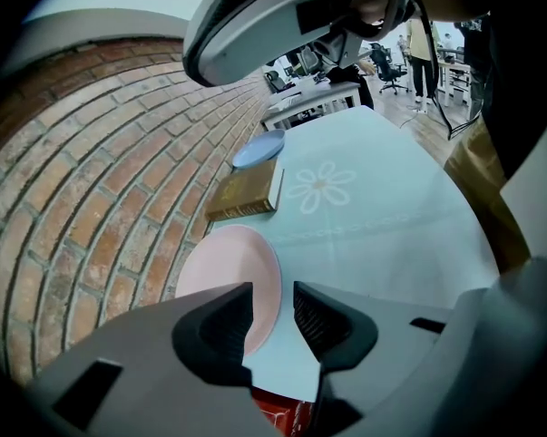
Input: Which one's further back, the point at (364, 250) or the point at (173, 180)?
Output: point at (173, 180)
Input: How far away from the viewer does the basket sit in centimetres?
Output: Not found.
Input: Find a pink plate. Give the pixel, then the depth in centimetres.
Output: (224, 271), 29.4 cm
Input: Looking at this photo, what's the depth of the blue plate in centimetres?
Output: 59.8
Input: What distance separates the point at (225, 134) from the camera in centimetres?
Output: 60.5
